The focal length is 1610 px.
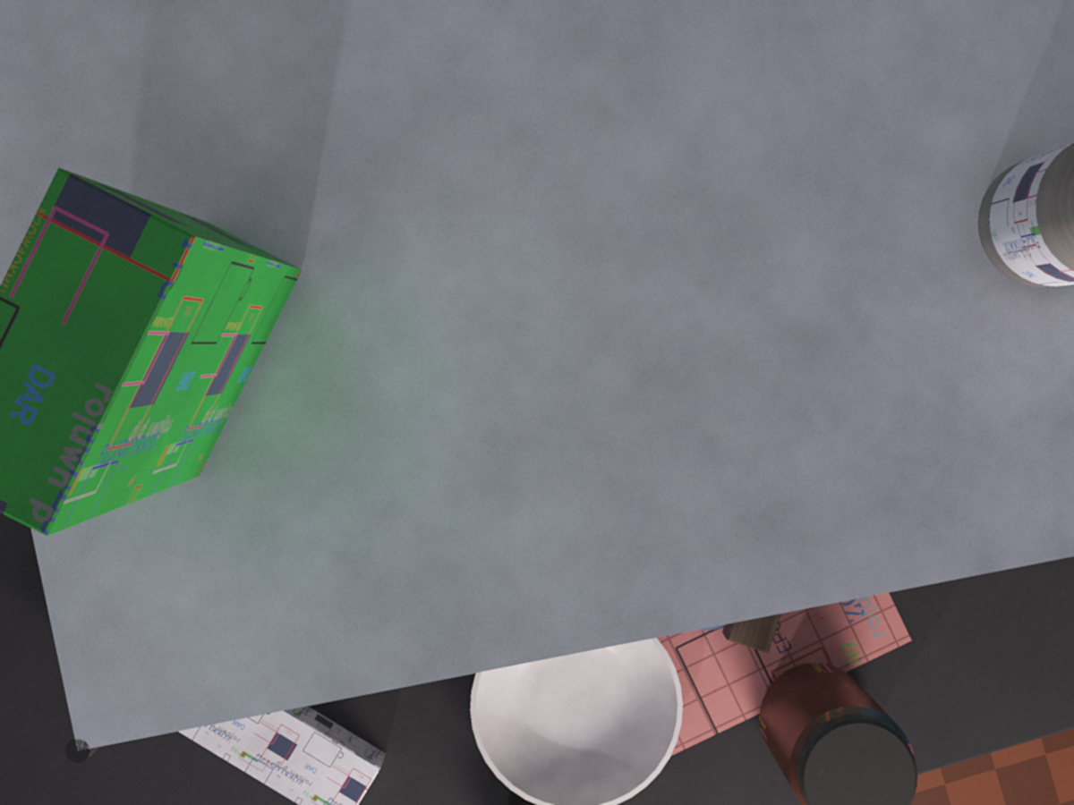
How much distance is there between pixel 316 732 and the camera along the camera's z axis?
98.0 centimetres

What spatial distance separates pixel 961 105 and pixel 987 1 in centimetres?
3.8

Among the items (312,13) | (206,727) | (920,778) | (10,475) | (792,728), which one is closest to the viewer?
(10,475)

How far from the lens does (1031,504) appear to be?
58.0 cm

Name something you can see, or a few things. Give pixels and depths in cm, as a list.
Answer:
- bowl [580, 723]: 101.2 cm
- jar [836, 740]: 86.9 cm

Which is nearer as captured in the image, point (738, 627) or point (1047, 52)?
point (1047, 52)

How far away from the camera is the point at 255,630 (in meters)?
0.58

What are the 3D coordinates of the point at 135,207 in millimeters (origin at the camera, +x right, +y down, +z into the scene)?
(-99, -48, 396)

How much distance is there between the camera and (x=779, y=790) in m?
1.02

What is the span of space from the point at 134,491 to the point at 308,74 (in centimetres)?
17.7

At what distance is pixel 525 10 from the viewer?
57.4 centimetres

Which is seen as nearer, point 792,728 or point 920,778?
point 792,728

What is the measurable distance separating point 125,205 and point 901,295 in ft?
0.97

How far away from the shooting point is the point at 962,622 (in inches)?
39.91

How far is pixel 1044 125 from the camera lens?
0.57 m

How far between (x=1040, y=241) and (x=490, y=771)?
60.9cm

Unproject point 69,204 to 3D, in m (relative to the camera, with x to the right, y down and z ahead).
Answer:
(-0.115, -0.049, 0.396)

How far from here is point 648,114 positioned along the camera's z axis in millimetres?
575
